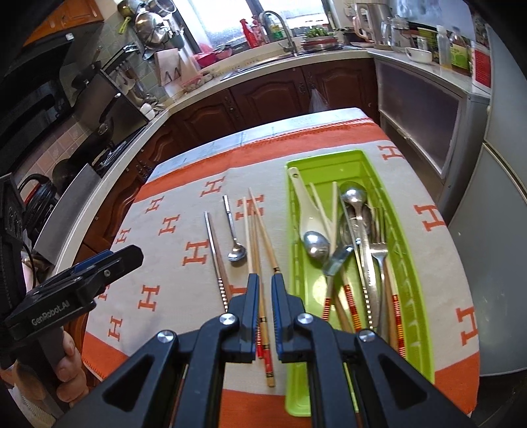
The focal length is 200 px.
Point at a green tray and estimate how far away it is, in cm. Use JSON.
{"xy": [352, 165], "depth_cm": 26.6}
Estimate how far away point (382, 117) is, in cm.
79.5
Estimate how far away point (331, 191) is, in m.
0.278
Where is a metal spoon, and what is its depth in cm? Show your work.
Location: (315, 243)
Endpoints: (310, 257), (321, 234)
Apparent size = √((321 - 310)² + (257 - 234)²) = 25 px
Real size ≈ 3.0 cm
Depth = focal length · real size / apparent size = 200 · 3.0 / 25 = 24.0 cm
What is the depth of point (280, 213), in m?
0.286
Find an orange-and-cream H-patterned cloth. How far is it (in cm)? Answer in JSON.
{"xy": [173, 291], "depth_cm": 26.5}
